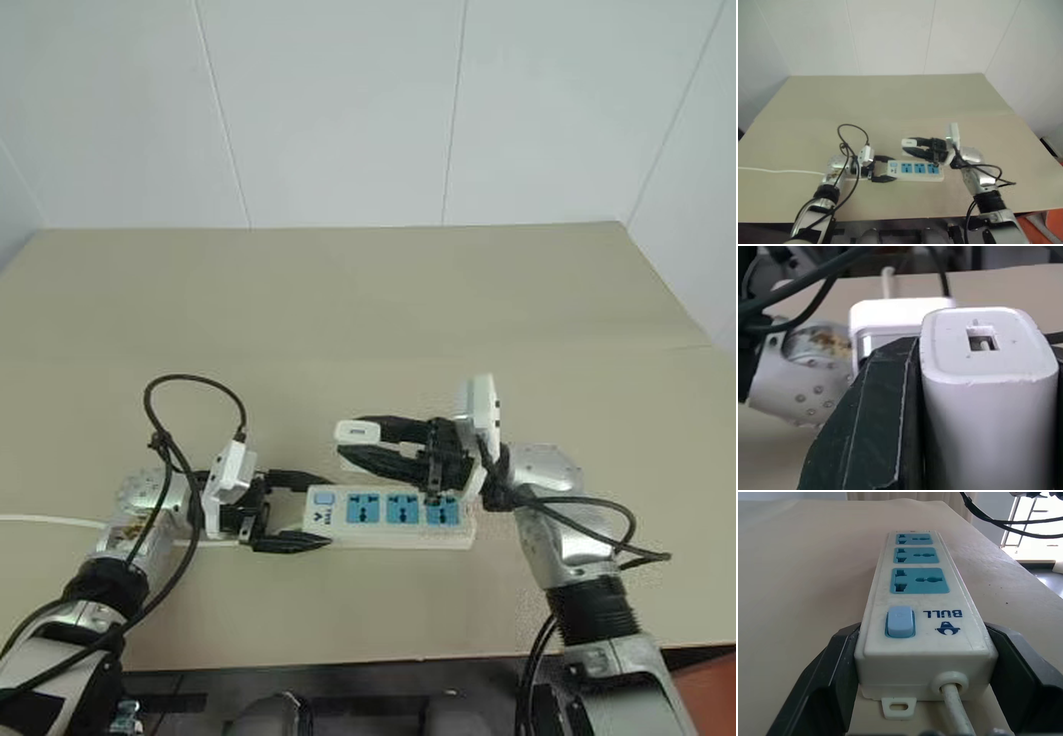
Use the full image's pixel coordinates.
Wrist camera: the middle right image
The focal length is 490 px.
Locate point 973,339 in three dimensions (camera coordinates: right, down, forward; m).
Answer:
(0.013, -0.005, 0.089)

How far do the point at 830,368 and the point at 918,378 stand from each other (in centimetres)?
22.1

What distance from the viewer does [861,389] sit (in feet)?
0.240

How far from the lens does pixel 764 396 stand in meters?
0.293

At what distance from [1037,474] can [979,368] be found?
20mm

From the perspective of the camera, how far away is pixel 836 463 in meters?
0.062

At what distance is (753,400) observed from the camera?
295mm

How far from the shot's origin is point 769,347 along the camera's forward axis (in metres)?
0.291

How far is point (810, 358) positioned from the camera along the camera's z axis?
294mm

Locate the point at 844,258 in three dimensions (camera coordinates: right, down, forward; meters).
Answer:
(-0.024, -0.047, 0.208)

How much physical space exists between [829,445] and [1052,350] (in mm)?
40

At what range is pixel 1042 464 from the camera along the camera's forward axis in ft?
0.258

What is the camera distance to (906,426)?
6.5 centimetres

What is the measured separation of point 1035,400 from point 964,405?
11mm

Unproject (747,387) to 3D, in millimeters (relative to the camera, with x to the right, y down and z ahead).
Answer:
(-88, 10, 291)

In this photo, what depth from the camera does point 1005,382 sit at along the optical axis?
0.235ft
